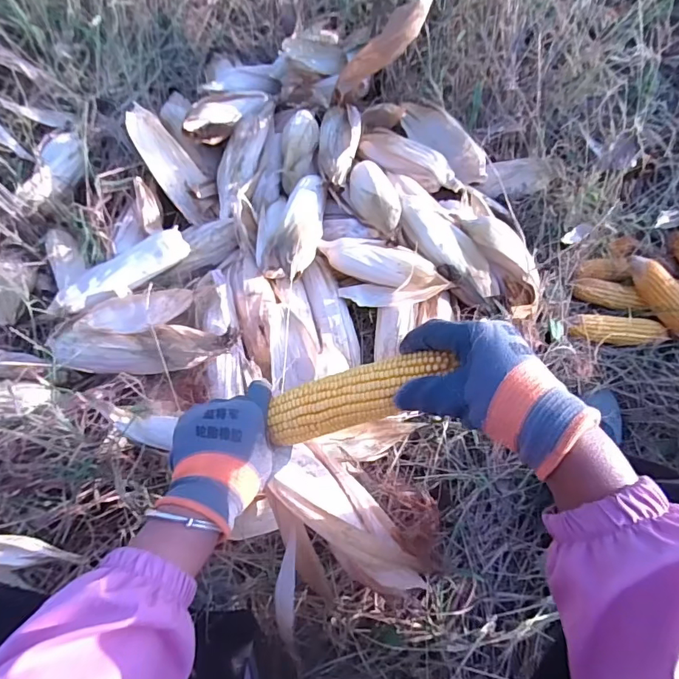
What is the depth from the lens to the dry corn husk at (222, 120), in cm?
89.2
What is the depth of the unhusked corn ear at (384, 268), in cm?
73.5
